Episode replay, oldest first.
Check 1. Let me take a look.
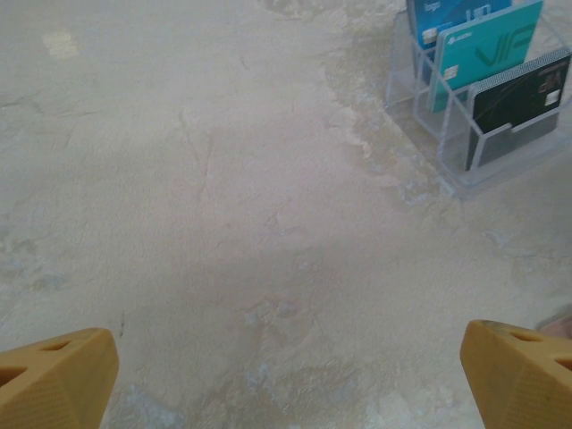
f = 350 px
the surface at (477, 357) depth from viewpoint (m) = 0.087
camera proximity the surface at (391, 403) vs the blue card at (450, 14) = surface at (391, 403)
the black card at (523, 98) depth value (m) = 0.227
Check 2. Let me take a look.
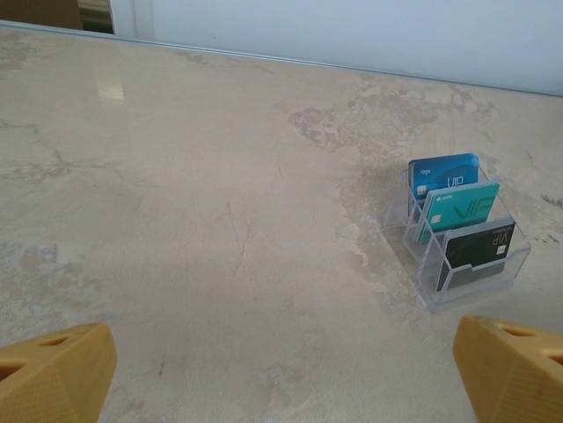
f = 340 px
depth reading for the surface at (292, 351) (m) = 0.261
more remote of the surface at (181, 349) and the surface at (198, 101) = surface at (198, 101)
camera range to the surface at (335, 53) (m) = 0.639
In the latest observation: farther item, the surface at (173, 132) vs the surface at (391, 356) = surface at (173, 132)
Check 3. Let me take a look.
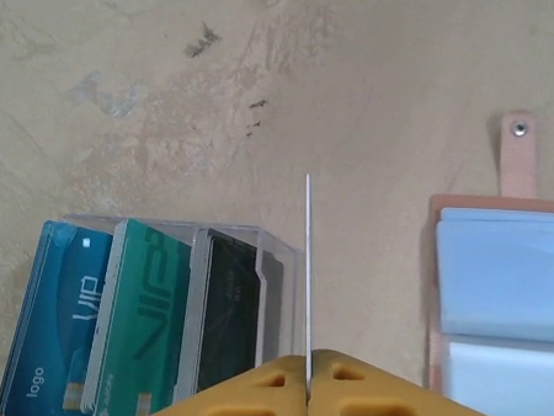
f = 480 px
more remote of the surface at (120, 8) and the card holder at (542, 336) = surface at (120, 8)
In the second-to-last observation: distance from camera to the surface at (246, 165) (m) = 0.379
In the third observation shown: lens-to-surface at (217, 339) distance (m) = 0.230
